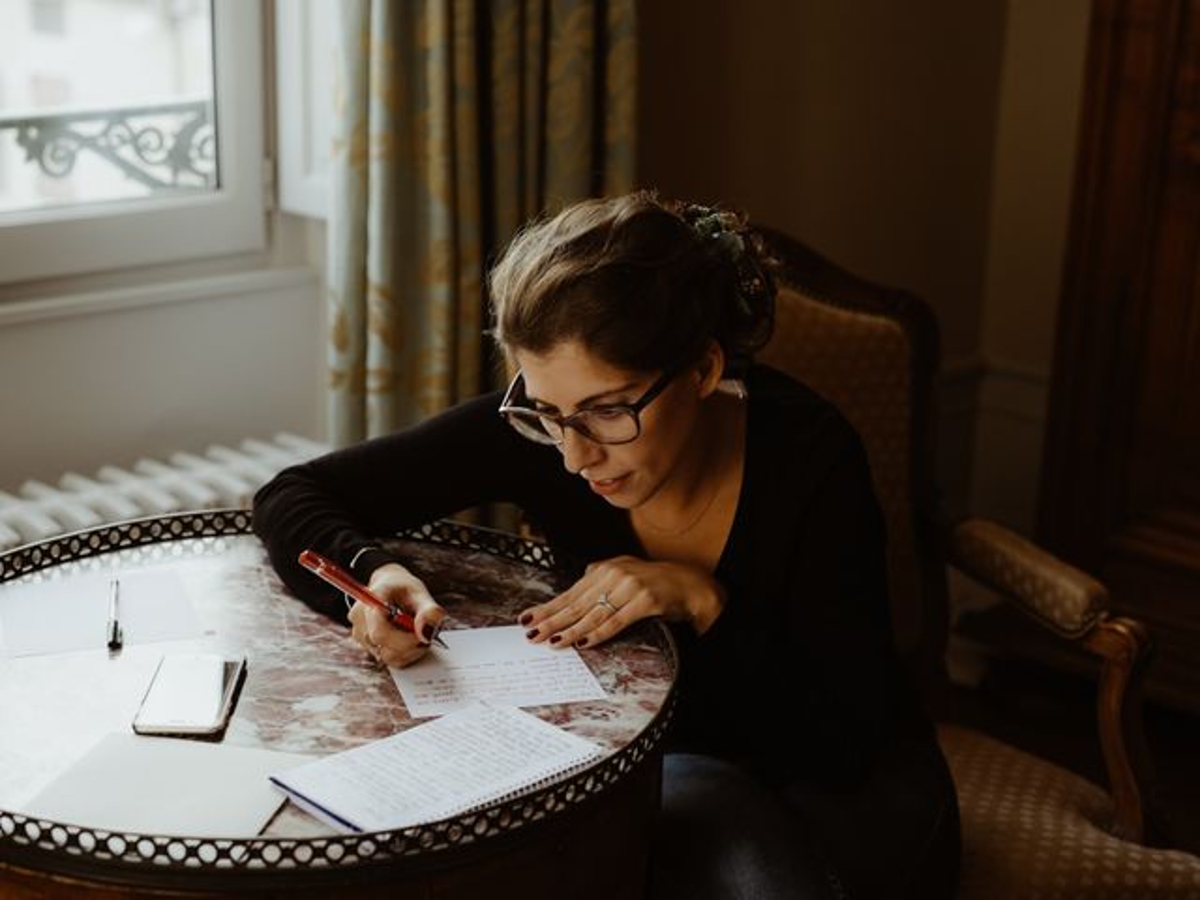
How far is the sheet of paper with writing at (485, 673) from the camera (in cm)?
161.5
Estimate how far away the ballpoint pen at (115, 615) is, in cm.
167.9
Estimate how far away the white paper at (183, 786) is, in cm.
137.5
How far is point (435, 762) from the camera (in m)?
1.41
